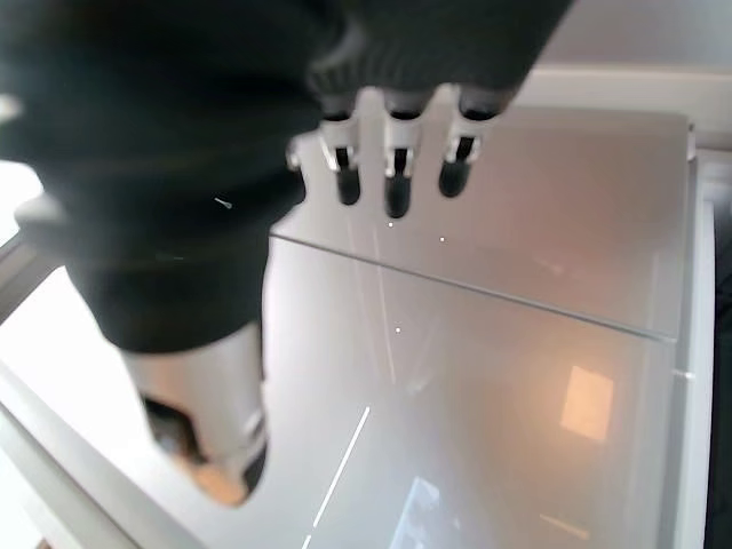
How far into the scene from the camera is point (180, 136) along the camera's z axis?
5.1 cm

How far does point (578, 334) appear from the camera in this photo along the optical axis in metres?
0.352

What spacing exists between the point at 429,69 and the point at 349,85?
1.7cm

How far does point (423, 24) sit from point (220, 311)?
0.206 feet

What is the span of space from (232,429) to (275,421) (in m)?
0.296

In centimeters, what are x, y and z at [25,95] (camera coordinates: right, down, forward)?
(-4.1, -2.5, 4.5)

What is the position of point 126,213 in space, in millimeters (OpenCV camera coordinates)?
(-34, -12, 55)

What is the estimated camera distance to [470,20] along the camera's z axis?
0.218 feet

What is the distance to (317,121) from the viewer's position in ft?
0.211

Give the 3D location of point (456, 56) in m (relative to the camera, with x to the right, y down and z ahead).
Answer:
(0.021, -0.047, 0.072)

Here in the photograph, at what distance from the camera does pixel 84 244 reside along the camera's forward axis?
56 mm

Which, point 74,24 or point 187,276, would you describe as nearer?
point 74,24

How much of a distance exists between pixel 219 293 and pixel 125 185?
0.022 metres

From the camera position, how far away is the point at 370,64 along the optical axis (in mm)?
68

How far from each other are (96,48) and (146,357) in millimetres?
48

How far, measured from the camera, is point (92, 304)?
0.063 m

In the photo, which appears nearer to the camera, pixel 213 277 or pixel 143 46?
pixel 143 46

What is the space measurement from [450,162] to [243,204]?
14.0 cm

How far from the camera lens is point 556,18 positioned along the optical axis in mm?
72

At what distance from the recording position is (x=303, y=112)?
2.37 inches

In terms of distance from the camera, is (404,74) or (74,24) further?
(404,74)
